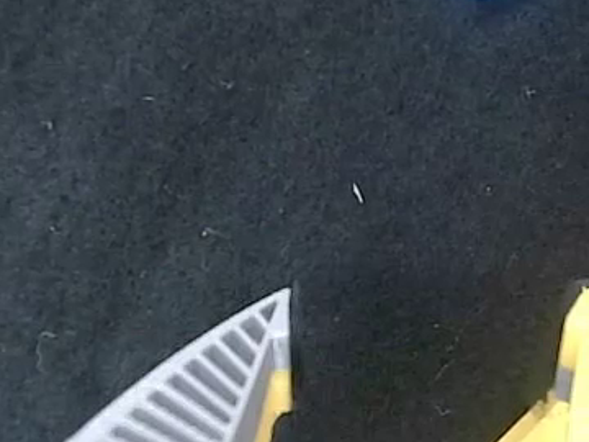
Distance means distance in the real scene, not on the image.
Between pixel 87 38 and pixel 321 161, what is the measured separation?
0.052 meters

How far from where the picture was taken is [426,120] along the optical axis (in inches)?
6.03

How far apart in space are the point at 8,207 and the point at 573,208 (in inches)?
4.52

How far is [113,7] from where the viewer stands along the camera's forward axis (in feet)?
0.490

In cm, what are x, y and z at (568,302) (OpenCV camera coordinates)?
(5.7, 1.7, 15.3)

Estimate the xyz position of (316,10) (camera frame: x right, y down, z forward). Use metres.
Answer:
(0.005, -0.043, 0.152)

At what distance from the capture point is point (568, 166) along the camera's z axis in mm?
155

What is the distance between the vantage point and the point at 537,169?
0.155 metres

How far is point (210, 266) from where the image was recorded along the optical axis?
0.151m

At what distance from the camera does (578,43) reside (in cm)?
15.5

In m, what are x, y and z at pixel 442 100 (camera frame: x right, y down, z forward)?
(0.031, -0.025, 0.153)

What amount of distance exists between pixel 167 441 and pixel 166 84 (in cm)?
7.8

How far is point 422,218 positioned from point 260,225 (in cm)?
3.4

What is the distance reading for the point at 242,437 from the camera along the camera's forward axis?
101 mm

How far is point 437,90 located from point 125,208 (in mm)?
68

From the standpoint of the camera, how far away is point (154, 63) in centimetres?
15.0

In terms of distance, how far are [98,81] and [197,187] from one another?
0.028m

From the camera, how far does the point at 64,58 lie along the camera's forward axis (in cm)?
14.9
